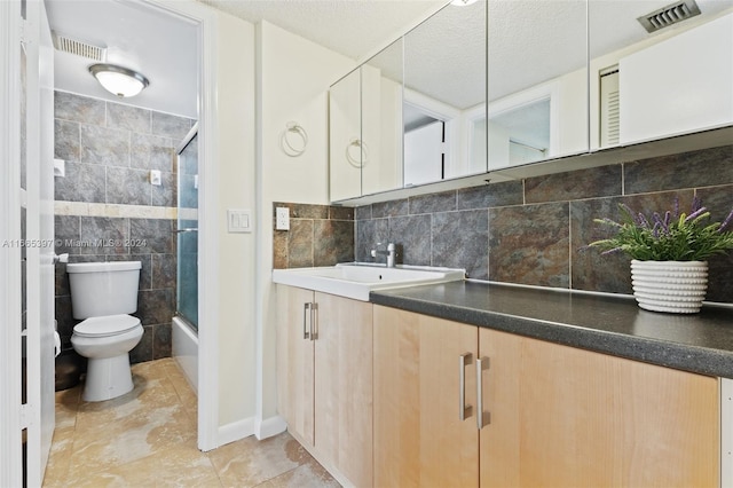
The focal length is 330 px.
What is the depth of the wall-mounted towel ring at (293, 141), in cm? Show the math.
Edges: (293, 121), (293, 157)
Physical span ~ 20.8 cm
Apparent span = 157 - 121 = 36 px
Distance = focal length * physical span / apparent span = 330 * 20.8 / 36 = 190.7 cm
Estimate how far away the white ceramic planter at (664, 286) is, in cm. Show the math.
Edges: (632, 286), (707, 286)
Physical span ~ 18.3 cm
Apparent span = 707 - 632 = 75 px
Distance = focal length * physical span / apparent span = 330 * 18.3 / 75 = 80.5 cm
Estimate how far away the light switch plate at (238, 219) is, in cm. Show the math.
Edges: (227, 220), (251, 220)
Physical span ~ 12.8 cm
Apparent span = 251 - 227 = 24 px
Distance = focal length * physical span / apparent span = 330 * 12.8 / 24 = 176.0 cm
